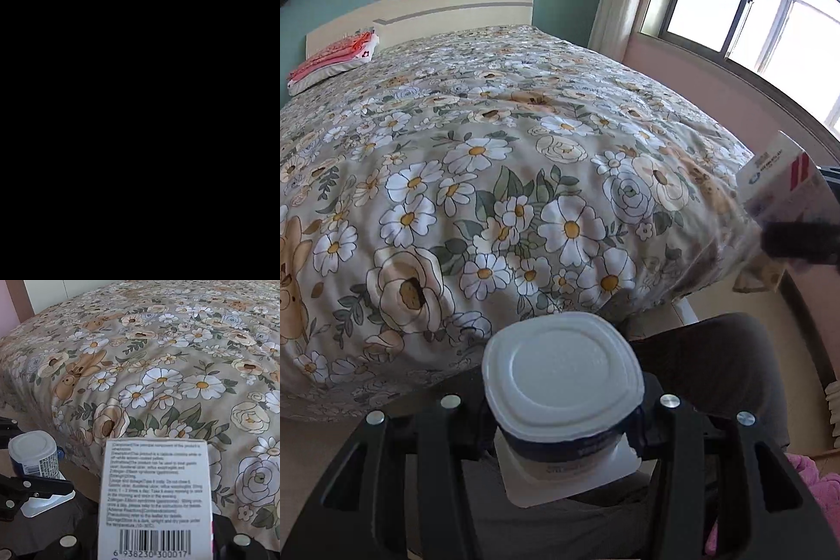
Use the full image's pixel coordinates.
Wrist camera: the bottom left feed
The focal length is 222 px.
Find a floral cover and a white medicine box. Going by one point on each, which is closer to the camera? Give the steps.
Floral cover: pixel (246, 383), depth ≈ 37.7 cm
White medicine box: pixel (154, 508), depth ≈ 7.8 cm
Compare the depths: 7.8 < 37.7
Closer to the camera: white medicine box
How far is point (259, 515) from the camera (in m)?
0.254
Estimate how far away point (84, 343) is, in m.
0.544
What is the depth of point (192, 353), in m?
0.464
